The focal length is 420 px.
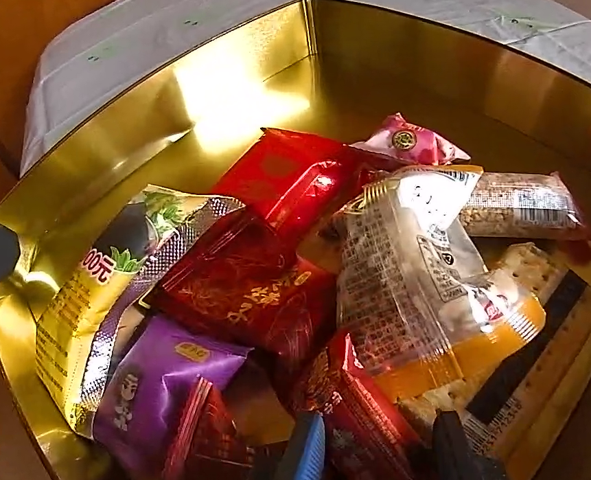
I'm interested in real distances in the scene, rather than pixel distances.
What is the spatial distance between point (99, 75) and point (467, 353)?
16.27 inches

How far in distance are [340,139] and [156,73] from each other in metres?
0.12

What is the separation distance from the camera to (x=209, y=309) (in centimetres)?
15.6

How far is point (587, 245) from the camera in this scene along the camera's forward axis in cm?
16.8

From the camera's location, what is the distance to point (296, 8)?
273 millimetres

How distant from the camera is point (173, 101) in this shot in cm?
25.5

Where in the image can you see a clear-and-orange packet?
[421,298]

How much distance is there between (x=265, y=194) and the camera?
0.623 feet

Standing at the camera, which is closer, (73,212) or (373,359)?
(373,359)

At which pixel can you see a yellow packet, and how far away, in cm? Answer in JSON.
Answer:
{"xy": [78, 298], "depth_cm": 15.1}

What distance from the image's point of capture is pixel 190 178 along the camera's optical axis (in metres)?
0.24

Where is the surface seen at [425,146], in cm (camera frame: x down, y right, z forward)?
(-4.3, 5.6, 18.0)

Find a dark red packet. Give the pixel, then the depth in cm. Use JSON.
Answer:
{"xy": [373, 442], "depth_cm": 10.6}

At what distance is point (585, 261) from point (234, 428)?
16.8cm

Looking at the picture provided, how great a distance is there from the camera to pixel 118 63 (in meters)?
0.38

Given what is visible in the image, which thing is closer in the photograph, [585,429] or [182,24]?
[585,429]

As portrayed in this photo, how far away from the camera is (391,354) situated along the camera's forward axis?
0.400 ft

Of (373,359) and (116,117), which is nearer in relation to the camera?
(373,359)

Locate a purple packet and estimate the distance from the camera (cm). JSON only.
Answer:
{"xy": [167, 387], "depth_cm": 13.1}

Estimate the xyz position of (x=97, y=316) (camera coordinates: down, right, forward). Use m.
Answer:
(0.026, -0.078, 0.149)

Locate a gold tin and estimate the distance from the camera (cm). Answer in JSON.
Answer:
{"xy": [524, 92], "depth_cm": 20.2}

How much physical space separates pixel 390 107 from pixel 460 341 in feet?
0.58
